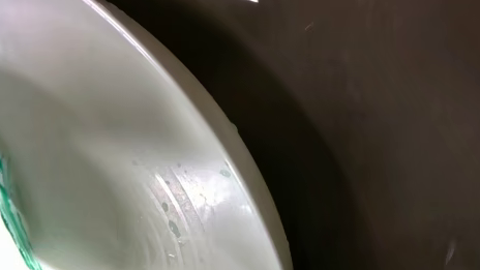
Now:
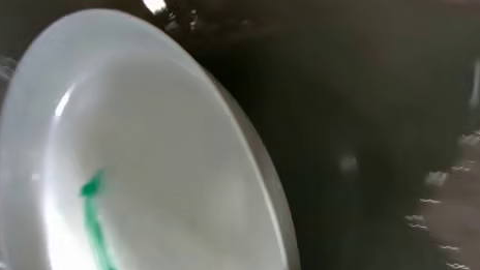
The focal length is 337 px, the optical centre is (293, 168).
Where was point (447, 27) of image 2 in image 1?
out of view
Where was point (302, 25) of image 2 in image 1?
out of view
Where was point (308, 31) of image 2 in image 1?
out of view
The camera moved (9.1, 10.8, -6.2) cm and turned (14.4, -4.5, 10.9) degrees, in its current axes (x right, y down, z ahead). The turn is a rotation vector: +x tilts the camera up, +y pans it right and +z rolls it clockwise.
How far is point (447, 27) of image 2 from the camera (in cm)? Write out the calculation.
Match in image 1: out of view, so can't triangulate
Depth by eye ≈ 10.6 cm
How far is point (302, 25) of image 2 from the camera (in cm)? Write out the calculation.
Match in image 1: out of view, so can't triangulate
Depth by eye ≈ 12.2 cm
